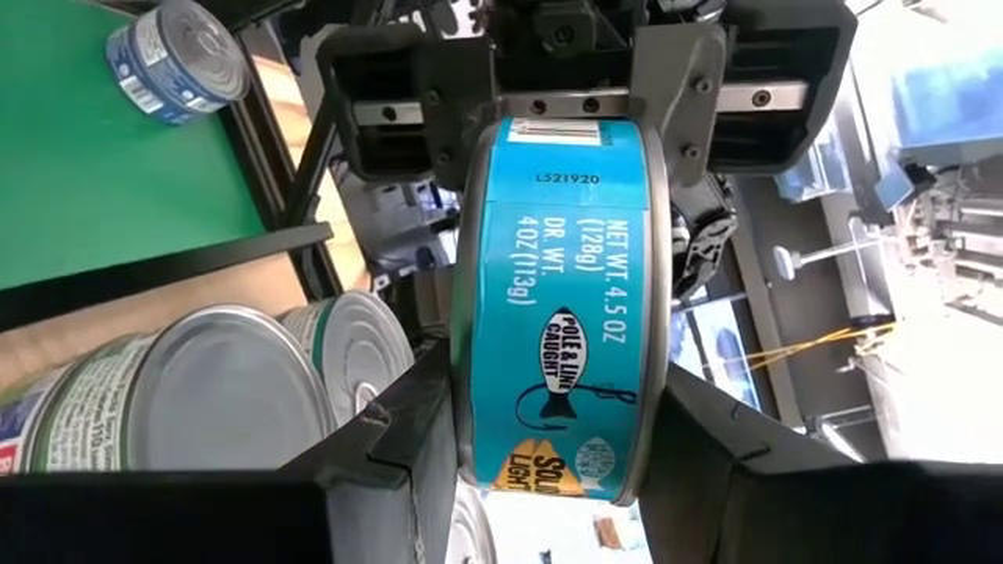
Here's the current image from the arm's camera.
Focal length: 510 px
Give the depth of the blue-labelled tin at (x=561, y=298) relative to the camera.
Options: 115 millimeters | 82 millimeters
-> 82 millimeters
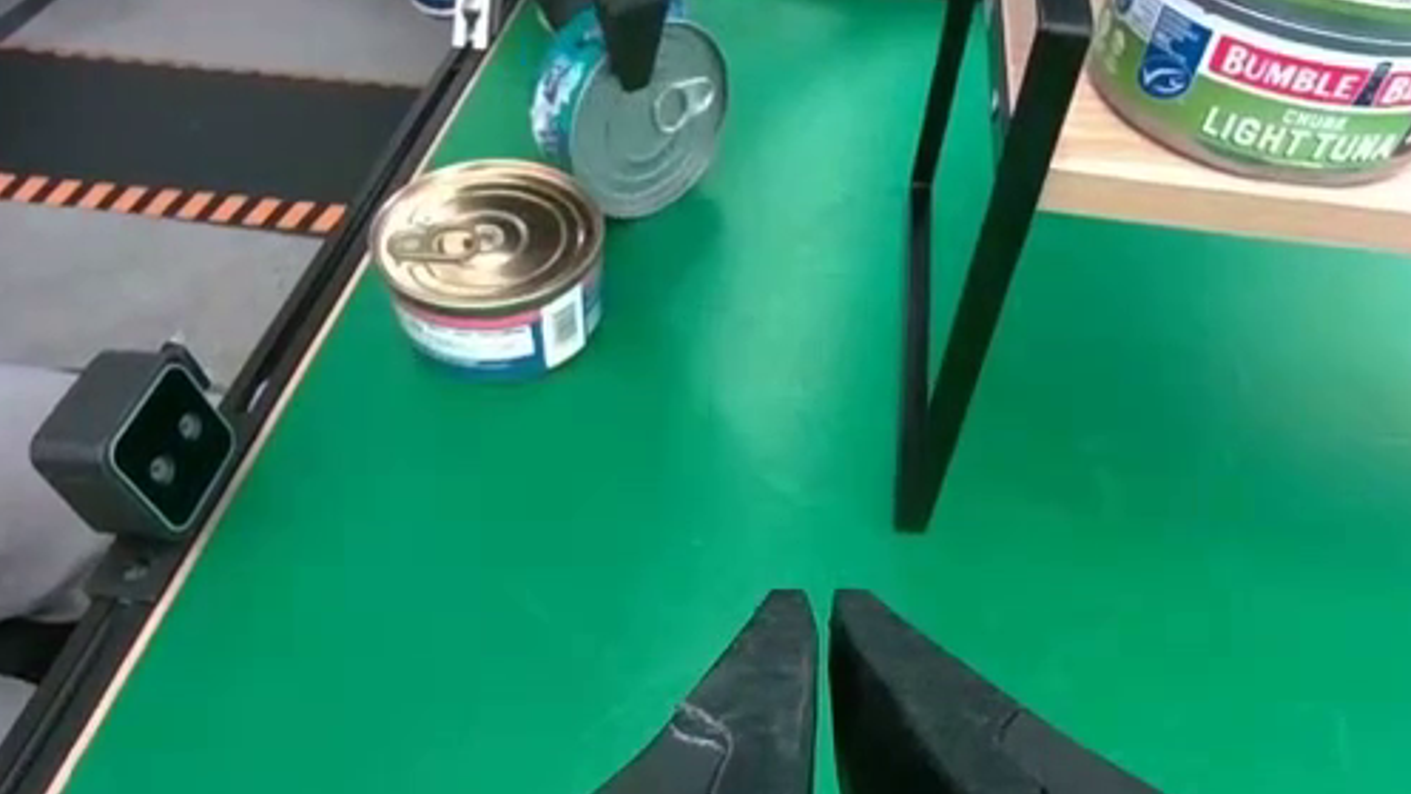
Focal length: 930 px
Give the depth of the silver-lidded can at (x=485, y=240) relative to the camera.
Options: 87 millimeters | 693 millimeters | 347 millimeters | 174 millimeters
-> 347 millimeters
